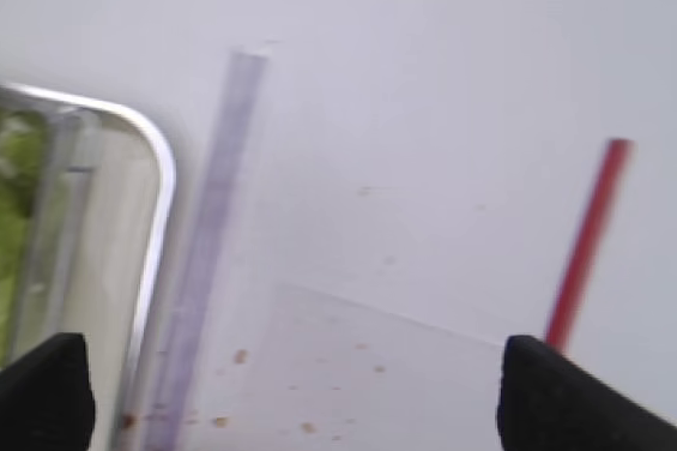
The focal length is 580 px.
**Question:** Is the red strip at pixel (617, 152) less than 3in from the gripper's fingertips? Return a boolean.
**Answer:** False

